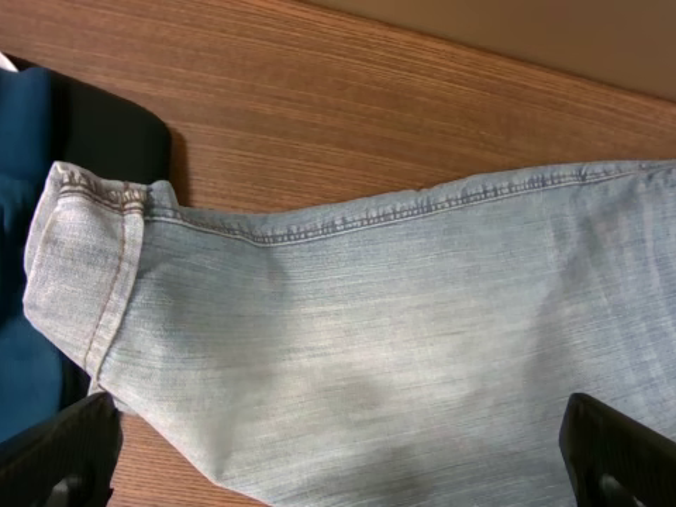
Checking pixel x=483, y=221 against pixel x=55, y=395, the farther from the camera turns out to be pixel x=483, y=221.
The distance from the camera to pixel x=417, y=88 minus the distance to pixel x=302, y=451 comes out to 2.1 inches.
Pixel x=533, y=213 appears at a camera distance of 12.3 inches.
Straight-line distance, pixel x=55, y=395 to pixel x=533, y=213: 12.1 inches.
